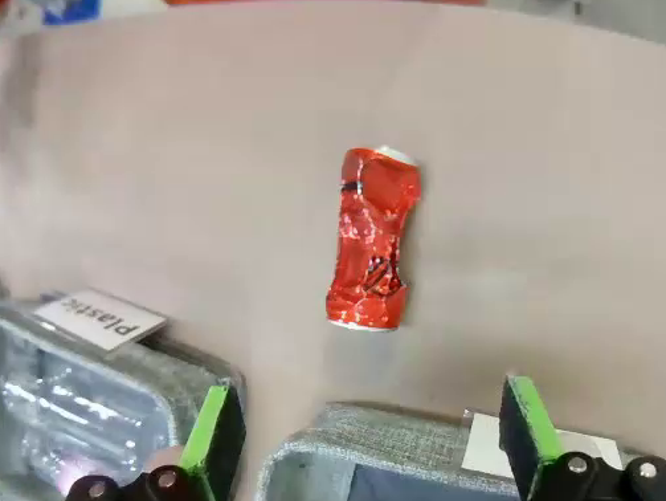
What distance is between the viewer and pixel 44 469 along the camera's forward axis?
1.357 feet

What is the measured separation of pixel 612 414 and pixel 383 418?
0.550ft

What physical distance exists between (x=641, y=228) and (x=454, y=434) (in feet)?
0.648

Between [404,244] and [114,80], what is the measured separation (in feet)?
1.203

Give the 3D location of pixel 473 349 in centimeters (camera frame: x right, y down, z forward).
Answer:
(10.0, 7.0, 32.8)

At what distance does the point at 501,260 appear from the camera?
32.7 cm

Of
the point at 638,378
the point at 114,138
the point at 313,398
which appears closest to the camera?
the point at 638,378

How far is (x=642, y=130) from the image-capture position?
29.8 centimetres

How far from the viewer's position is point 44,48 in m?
0.529

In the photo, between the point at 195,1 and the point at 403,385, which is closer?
the point at 403,385

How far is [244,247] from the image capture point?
1.297ft

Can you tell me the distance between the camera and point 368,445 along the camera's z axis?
0.269 m

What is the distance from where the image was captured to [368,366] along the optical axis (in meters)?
0.352

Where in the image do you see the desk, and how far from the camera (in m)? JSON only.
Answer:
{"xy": [622, 206], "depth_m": 0.300}

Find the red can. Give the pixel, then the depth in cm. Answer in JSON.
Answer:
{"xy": [374, 239], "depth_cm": 31.7}

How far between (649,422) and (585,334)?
86 millimetres

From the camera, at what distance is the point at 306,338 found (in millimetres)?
370

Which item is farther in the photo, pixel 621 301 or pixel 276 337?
pixel 276 337

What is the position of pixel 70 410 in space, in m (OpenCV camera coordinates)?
(-0.275, 0.162, 0.429)
